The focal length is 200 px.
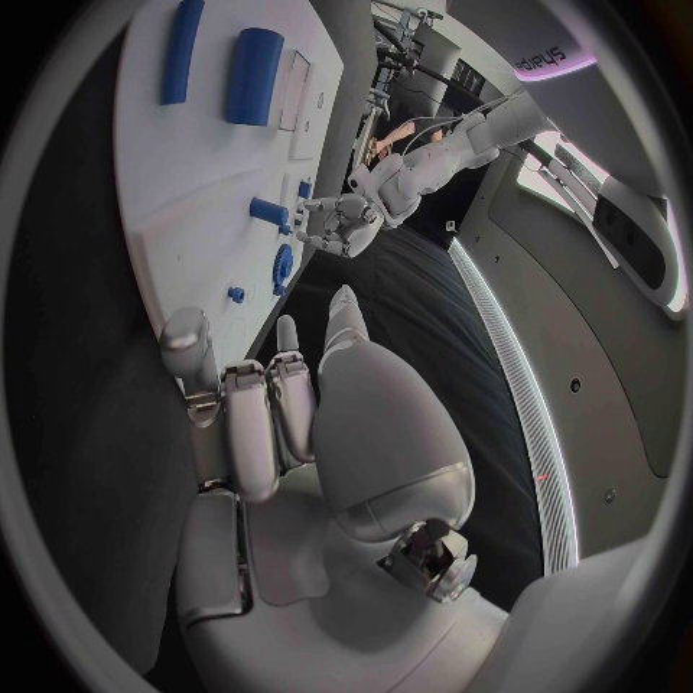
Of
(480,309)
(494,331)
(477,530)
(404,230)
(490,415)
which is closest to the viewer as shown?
(477,530)

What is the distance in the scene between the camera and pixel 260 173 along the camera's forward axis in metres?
0.155

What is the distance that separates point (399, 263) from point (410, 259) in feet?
0.975

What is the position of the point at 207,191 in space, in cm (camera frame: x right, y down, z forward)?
(-9.6, -8.9, 10.3)

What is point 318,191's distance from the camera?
16.36 inches

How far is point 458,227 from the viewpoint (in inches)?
101.18

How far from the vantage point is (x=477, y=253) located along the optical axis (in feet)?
6.685

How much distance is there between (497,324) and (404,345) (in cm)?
116.8

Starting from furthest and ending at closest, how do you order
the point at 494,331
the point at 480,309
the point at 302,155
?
the point at 480,309 → the point at 494,331 → the point at 302,155

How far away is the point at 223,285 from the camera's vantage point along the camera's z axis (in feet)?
0.522

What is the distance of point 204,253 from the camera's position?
11.9 centimetres

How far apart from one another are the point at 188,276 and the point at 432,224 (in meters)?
3.300

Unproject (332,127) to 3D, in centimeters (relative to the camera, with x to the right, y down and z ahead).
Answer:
(-1.8, -39.5, 33.2)

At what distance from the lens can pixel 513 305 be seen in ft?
4.326

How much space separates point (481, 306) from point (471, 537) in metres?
1.747

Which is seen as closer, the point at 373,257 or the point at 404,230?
the point at 373,257

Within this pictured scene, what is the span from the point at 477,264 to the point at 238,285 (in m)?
2.687

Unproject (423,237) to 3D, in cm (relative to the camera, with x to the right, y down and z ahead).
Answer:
(126.1, -133.1, 263.4)

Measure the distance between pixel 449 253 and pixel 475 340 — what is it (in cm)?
189.3

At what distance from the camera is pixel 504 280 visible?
1475 mm

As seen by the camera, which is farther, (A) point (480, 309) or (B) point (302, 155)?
(A) point (480, 309)

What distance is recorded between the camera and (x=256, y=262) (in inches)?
8.90

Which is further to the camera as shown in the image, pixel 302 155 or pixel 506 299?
pixel 506 299
